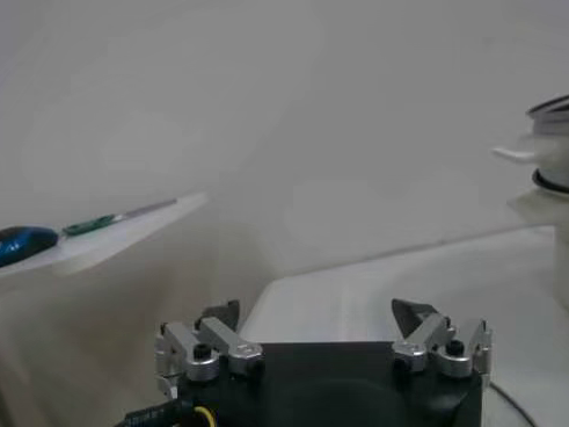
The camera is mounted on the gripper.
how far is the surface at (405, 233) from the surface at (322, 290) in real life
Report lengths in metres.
I get 0.195 m.
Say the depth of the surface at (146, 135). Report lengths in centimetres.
Estimated at 73.0 cm.
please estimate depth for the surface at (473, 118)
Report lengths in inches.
Somewhere near 25.1 in.
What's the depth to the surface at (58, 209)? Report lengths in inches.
About 31.5 in from the camera.
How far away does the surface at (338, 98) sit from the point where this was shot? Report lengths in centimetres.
Depth: 66.3 cm.
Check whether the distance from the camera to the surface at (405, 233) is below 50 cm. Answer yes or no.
no
